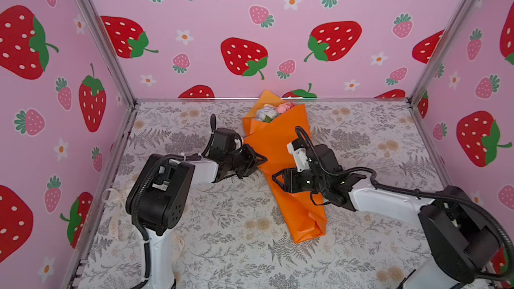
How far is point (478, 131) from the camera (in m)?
0.92
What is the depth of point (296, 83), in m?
1.22
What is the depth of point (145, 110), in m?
1.21
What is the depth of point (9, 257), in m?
0.65
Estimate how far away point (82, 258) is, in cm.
86.8
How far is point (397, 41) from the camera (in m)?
1.07
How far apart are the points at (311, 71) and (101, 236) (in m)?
0.92
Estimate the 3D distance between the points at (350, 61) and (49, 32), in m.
0.97
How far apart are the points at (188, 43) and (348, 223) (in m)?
0.82
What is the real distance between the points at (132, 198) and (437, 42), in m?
1.11
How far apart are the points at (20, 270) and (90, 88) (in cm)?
54.9
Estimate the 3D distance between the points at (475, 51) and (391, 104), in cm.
35.7
